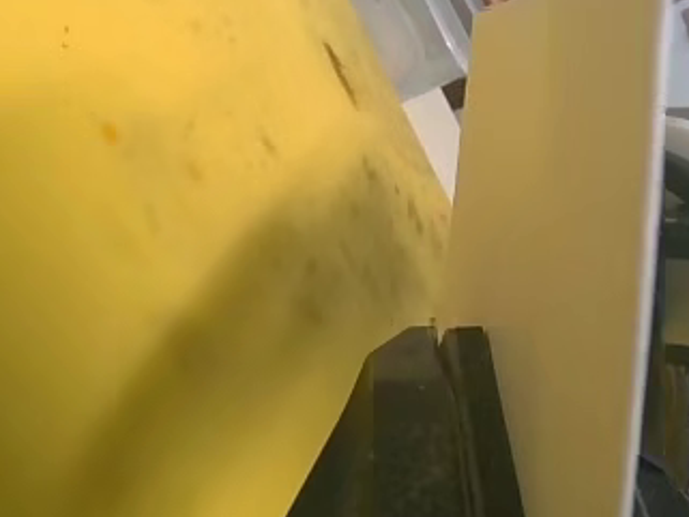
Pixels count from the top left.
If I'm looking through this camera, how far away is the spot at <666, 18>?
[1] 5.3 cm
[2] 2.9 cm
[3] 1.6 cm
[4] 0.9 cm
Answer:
[1] 5.3 cm
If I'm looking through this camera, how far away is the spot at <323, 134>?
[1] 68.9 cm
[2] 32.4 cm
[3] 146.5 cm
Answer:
[2] 32.4 cm
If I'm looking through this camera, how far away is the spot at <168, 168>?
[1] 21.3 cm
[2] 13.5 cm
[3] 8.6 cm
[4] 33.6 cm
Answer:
[1] 21.3 cm
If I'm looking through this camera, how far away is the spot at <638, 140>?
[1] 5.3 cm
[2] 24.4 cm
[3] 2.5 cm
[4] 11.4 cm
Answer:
[1] 5.3 cm
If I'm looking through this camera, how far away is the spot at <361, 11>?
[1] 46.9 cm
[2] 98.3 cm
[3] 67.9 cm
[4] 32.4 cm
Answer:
[1] 46.9 cm
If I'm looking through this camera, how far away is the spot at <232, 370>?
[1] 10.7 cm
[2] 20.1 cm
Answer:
[2] 20.1 cm
